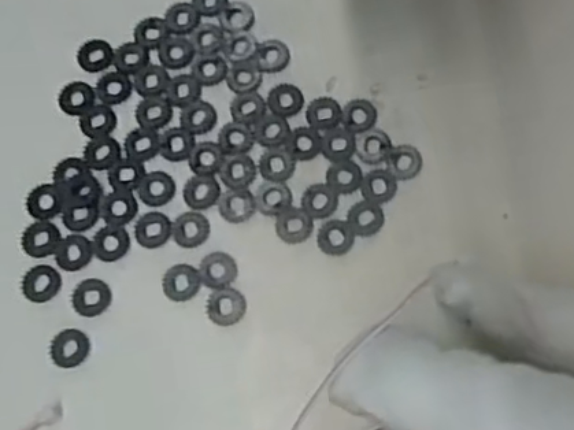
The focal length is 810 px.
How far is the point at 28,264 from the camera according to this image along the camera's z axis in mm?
247

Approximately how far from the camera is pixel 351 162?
240mm

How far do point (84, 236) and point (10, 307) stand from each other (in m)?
0.028

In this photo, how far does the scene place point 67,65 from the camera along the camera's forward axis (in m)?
0.262

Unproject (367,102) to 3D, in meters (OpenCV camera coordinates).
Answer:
(0.025, -0.034, 0.243)

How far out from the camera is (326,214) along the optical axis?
0.238m

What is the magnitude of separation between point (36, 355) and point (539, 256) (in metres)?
0.143

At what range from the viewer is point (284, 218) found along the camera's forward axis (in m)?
0.239

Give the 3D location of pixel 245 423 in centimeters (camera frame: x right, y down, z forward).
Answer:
(-1.0, 5.7, 22.7)

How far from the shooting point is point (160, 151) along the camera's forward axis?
24.9cm

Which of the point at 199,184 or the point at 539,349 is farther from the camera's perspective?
the point at 199,184

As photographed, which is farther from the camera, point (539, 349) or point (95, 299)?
point (95, 299)

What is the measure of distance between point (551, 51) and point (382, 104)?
55 millimetres

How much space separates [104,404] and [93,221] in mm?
52

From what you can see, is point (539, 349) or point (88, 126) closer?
point (539, 349)

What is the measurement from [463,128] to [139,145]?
0.097m

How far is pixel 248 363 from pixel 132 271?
43 mm

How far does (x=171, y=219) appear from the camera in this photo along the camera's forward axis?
244mm

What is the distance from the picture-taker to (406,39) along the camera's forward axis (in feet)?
0.800

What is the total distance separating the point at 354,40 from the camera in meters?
0.248

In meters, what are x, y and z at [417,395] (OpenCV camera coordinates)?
(0.027, 0.038, 0.169)
